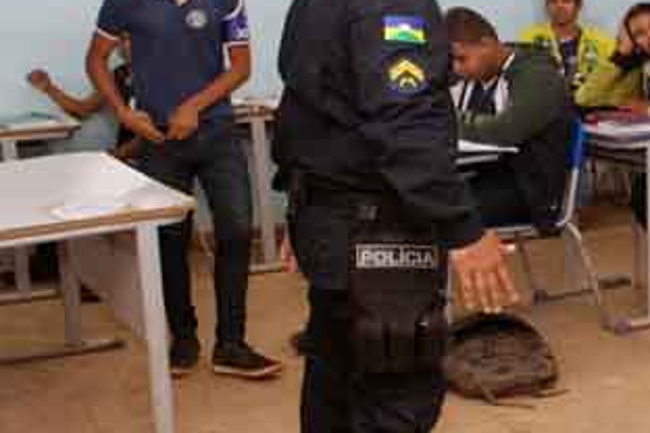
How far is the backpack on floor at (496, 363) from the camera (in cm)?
421.1
